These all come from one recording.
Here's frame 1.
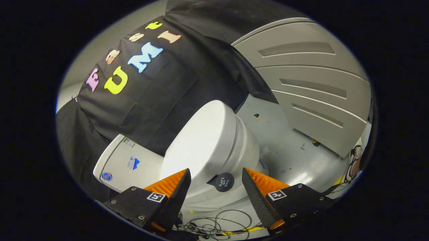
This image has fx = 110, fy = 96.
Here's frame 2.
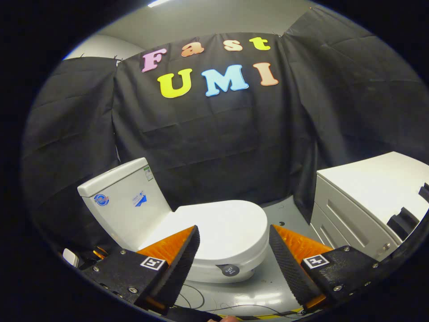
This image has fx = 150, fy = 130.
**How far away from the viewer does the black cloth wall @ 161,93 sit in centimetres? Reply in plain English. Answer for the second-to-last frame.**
Along the camera's viewing axis, the black cloth wall @ 161,93 is 86.8 centimetres out.

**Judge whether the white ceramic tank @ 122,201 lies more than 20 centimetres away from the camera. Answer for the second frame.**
yes

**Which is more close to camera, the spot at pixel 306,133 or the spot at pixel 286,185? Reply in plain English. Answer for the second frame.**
In the depth comparison of the spot at pixel 306,133 and the spot at pixel 286,185, the closer one is the spot at pixel 306,133.

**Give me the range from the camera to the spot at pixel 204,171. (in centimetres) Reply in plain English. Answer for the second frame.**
The estimated depth of the spot at pixel 204,171 from the camera is 114.3 centimetres.

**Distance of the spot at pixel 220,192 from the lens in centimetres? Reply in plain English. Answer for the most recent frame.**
The depth of the spot at pixel 220,192 is 117.3 centimetres.

